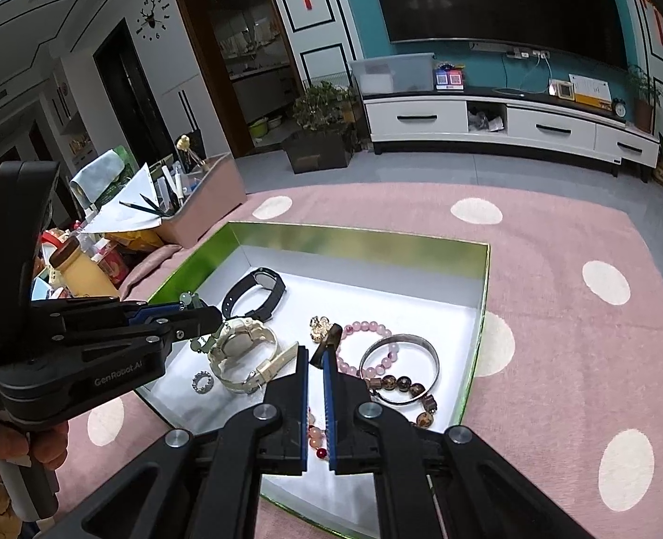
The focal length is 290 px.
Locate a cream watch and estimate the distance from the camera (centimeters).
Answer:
[246, 351], 26.2 centimeters

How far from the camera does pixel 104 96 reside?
2.289m

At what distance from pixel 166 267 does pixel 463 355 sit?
445 millimetres

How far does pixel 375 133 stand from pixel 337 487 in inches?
71.07

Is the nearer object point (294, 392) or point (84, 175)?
point (294, 392)

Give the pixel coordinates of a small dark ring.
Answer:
(329, 339)

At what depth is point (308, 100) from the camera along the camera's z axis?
5.550ft

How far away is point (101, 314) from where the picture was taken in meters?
0.139

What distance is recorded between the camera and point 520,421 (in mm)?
157

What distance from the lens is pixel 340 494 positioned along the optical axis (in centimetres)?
15.0

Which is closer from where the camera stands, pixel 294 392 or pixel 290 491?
pixel 294 392

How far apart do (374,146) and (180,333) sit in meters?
1.819

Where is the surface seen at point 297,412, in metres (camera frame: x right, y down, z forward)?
(-0.010, 0.042, 0.078)

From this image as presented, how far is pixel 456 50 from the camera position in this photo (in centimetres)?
130.7

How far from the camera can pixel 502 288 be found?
25.2 cm

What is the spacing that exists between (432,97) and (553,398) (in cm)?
164.1

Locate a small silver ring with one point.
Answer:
(202, 380)

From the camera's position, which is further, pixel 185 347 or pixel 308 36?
pixel 308 36

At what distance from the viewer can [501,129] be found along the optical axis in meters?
1.353

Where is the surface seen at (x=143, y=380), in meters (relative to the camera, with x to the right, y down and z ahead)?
(-0.085, 0.050, 0.105)
